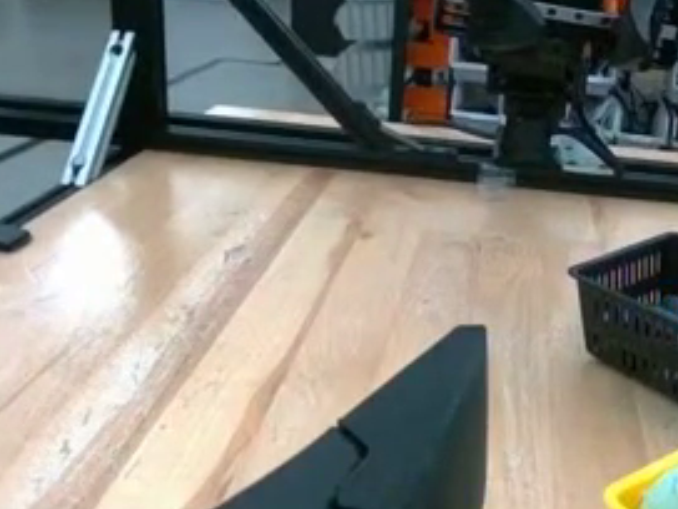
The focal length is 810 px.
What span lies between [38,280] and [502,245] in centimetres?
31.0

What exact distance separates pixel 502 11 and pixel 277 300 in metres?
0.233

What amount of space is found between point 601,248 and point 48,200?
42.2 centimetres

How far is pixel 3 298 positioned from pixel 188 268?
105 mm

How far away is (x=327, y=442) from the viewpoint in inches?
2.90

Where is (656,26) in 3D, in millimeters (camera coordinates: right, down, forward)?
(224, -163, 538)

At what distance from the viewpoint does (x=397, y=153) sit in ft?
2.451

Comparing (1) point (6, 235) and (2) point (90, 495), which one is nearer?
(2) point (90, 495)

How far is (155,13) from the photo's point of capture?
74.5cm

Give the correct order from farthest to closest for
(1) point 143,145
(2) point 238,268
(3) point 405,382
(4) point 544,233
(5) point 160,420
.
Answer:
(1) point 143,145 > (4) point 544,233 > (2) point 238,268 > (5) point 160,420 > (3) point 405,382

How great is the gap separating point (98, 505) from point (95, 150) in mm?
427

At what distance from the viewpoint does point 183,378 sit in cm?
43.6

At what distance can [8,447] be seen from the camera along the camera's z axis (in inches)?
15.24

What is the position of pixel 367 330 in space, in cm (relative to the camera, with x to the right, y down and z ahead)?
(1.9, 4.4, 48.2)

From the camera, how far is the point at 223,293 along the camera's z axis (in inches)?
20.66

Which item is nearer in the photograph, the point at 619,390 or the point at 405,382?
the point at 405,382

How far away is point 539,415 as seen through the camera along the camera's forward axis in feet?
1.321

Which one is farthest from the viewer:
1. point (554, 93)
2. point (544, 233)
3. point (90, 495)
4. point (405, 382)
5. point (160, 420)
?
point (554, 93)

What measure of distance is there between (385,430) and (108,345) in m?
0.413

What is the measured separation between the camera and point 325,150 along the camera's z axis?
2.493ft

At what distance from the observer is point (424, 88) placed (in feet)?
9.016

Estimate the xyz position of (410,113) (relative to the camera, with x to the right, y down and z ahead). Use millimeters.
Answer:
(251, -486, 2787)

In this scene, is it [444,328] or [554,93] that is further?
[554,93]
